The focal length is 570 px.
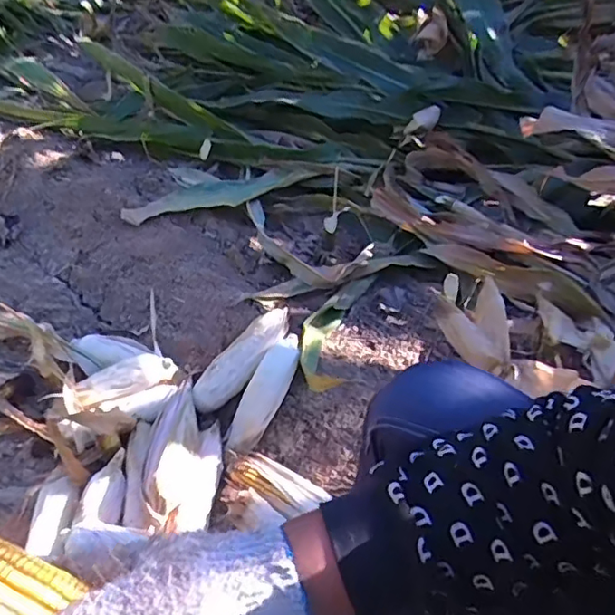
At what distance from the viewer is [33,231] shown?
4.511ft

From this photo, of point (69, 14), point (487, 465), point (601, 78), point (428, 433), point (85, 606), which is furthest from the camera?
point (69, 14)

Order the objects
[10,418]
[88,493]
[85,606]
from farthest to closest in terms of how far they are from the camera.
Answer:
[10,418] > [88,493] > [85,606]

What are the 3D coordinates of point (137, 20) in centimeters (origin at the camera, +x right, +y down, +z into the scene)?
(-68.1, -114.8, 224.6)

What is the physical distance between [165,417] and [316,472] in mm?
264

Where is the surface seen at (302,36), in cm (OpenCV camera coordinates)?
(-1.3, -74.6, 156.0)

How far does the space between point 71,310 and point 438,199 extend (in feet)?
2.977

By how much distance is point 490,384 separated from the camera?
45.1 cm

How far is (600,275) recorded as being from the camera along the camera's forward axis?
1.196 m

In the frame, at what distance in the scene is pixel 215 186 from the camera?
1476 mm

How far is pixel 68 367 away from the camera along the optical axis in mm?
1018

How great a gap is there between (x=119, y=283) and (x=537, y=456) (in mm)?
1048

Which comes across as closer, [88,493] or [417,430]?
[417,430]

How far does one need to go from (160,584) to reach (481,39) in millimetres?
1743

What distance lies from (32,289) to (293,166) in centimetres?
72.7

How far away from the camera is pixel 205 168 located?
5.145ft

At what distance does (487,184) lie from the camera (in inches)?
56.50

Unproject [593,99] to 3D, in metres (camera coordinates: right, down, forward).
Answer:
(0.665, -0.484, 1.338)

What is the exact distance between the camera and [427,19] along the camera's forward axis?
1.747 meters

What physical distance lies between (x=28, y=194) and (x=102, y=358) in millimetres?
669

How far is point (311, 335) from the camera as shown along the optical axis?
1.070 metres
